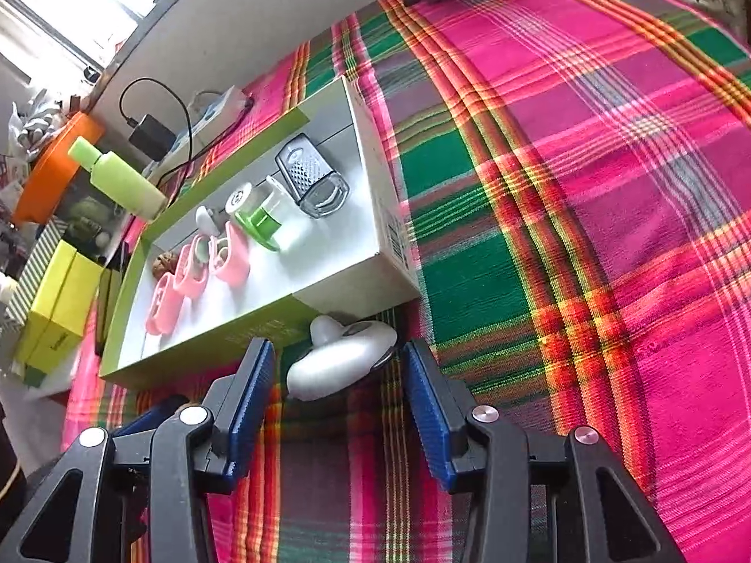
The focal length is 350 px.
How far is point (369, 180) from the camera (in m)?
0.137
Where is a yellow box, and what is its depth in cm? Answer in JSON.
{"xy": [55, 325], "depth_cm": 40.3}
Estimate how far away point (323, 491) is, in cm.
11.7
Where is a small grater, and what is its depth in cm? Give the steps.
Location: (320, 191)
Edges: (291, 194), (327, 162)
Size in pixels = sqrt((327 - 291)^2 + (194 - 162)^2) = 48 px
Physical size: about 2.6 cm
Depth = focal length * physical size / size in pixels = 350 * 2.6 / 48 = 19.0 cm
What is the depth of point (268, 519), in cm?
12.3
